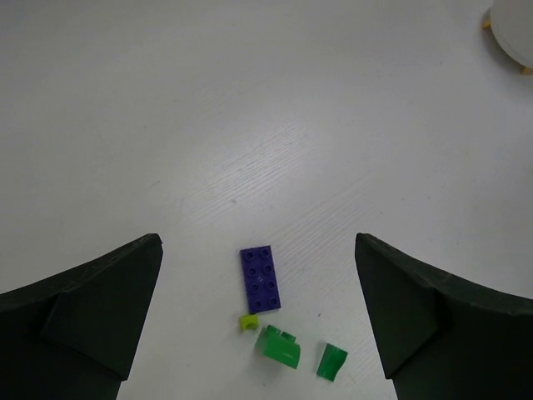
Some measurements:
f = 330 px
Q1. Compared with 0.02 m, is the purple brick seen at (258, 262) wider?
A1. yes

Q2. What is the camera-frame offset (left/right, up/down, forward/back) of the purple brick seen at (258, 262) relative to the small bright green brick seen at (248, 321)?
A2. 0.009 m right, 0.051 m up, 0.021 m forward

